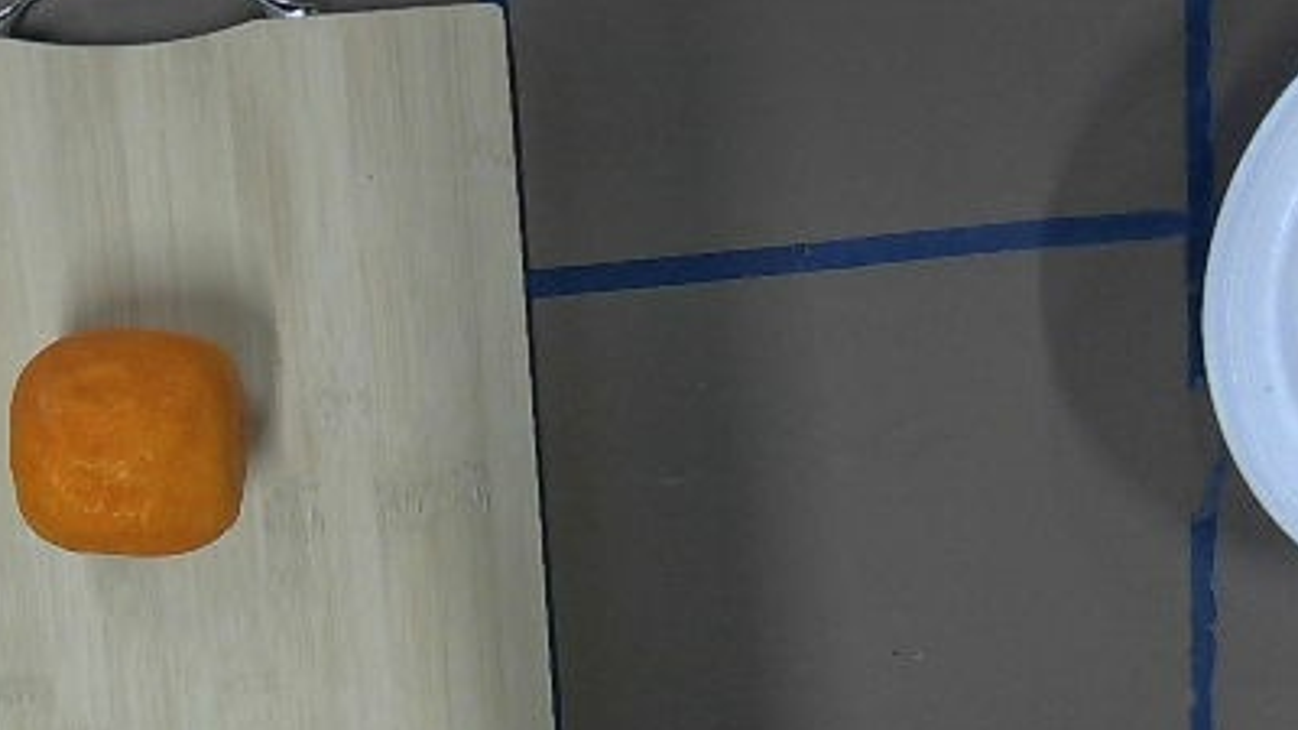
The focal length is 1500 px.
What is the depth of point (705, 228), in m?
0.509
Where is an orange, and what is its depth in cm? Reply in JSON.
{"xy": [124, 420], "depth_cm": 43.1}
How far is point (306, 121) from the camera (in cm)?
48.6
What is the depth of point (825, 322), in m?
0.516
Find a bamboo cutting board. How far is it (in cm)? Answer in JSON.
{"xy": [313, 695], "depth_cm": 51.1}
